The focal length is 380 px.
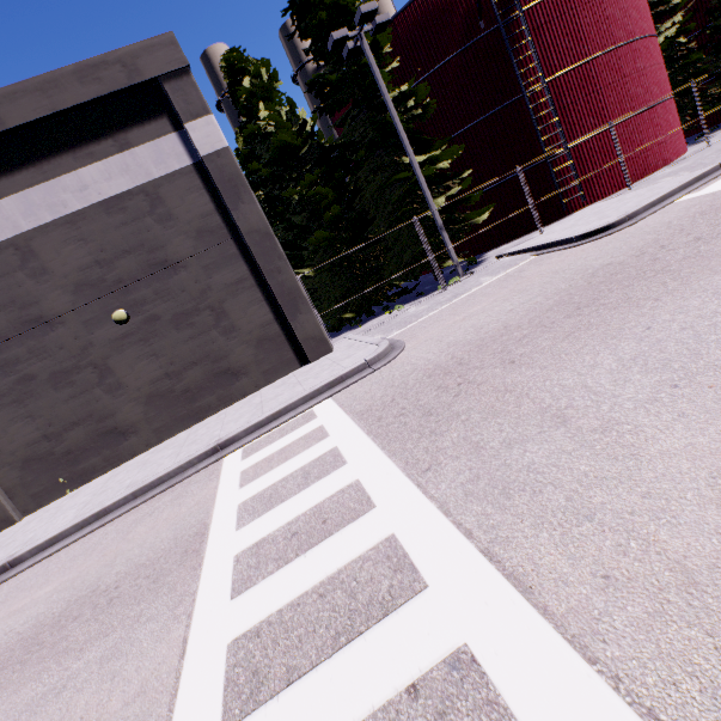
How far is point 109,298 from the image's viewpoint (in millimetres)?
11797

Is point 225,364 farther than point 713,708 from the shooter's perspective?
Yes

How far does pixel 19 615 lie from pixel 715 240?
1403 cm

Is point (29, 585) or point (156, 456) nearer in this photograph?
point (29, 585)

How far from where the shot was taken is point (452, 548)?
3.49 meters

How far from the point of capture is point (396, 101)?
1722 cm

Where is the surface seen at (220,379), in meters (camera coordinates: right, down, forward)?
(-4.76, 0.65, 12.97)

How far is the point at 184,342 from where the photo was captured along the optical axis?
12.5 m

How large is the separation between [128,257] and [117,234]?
0.73 metres

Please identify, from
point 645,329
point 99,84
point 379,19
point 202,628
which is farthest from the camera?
point 379,19

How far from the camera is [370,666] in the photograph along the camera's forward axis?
112 inches

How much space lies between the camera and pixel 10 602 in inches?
275

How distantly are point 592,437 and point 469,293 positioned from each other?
32.9 feet

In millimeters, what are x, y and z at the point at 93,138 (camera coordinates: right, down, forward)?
(-7992, -6668, 11221)

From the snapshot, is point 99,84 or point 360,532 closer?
point 360,532

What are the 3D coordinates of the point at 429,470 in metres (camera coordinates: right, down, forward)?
(0.85, 1.35, 4.75)

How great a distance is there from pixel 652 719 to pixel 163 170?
1468cm

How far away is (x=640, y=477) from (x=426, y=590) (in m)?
2.03

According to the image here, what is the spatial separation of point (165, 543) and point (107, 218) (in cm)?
1015

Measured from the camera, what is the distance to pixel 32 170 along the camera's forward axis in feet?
35.8

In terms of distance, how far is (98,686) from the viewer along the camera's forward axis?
3935 mm

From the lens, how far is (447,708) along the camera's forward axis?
2.39 m

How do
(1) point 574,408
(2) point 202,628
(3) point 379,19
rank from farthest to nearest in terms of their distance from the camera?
(3) point 379,19 → (1) point 574,408 → (2) point 202,628
